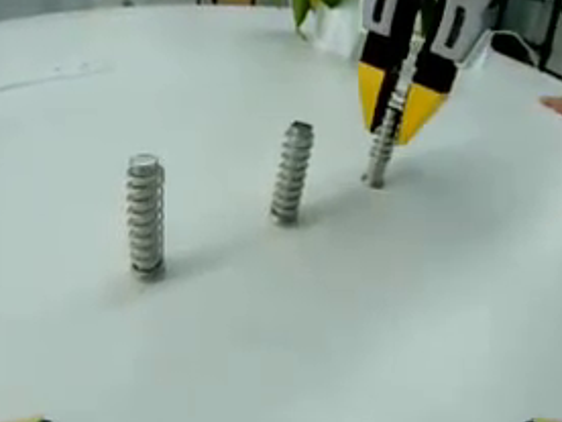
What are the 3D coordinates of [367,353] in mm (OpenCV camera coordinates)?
(38, 61, 177)

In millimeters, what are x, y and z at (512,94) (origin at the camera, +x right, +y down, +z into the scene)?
(490, -255, 803)

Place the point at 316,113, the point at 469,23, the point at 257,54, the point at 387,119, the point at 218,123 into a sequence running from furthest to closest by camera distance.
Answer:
1. the point at 257,54
2. the point at 316,113
3. the point at 218,123
4. the point at 387,119
5. the point at 469,23

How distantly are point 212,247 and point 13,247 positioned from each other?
10.9 cm

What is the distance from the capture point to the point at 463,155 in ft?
1.337

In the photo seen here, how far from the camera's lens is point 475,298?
21.9 centimetres

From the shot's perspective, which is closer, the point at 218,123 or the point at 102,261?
the point at 102,261

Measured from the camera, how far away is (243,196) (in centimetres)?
27.2

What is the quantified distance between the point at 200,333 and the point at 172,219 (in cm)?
8.6

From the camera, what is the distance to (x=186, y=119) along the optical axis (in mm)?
370

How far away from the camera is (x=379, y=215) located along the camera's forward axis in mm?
278

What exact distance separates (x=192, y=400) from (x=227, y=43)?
2.116ft

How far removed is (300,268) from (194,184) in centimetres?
9.8

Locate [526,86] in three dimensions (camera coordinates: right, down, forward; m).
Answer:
(0.640, -0.336, 0.968)

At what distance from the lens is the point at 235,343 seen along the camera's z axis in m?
0.172

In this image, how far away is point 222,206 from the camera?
0.258 metres

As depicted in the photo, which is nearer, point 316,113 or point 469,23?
point 469,23

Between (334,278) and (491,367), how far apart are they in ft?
0.301

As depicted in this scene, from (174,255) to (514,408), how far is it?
18.0cm

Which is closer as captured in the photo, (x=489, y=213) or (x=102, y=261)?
(x=102, y=261)

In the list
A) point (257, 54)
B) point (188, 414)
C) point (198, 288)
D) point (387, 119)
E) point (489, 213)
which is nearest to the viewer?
point (188, 414)

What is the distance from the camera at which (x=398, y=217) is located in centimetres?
28.0

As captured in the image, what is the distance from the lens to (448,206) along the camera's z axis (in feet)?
1.002
